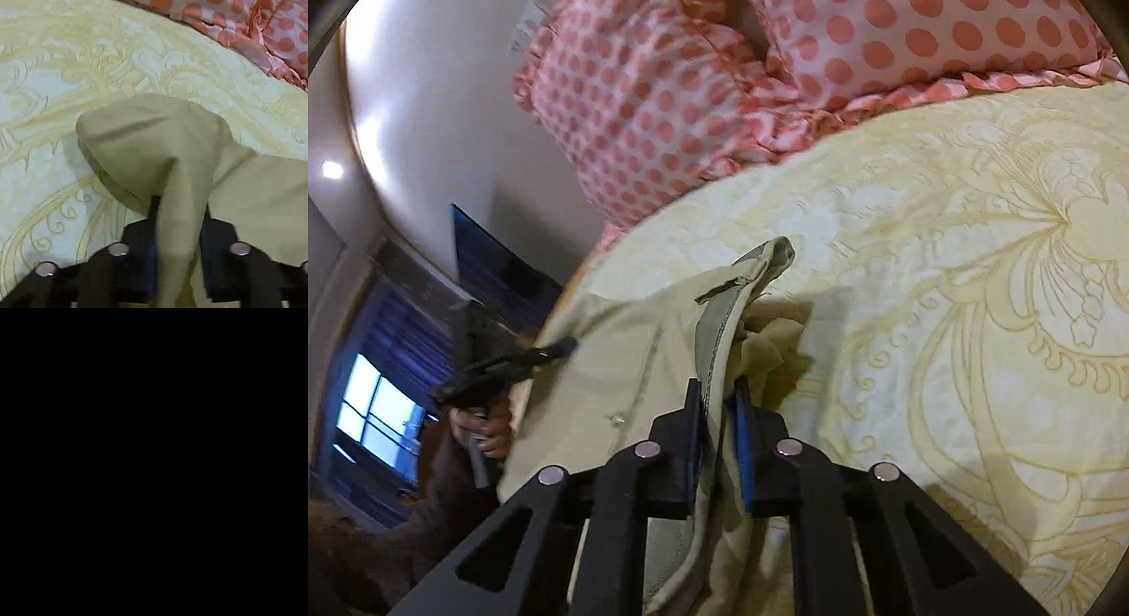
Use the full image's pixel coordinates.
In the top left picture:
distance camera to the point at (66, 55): 17.6 cm
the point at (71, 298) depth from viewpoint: 6.8 cm
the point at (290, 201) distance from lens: 17.9 cm
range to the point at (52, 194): 12.2 cm
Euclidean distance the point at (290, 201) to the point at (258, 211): 4.7 cm
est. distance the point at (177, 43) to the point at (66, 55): 13.5 cm
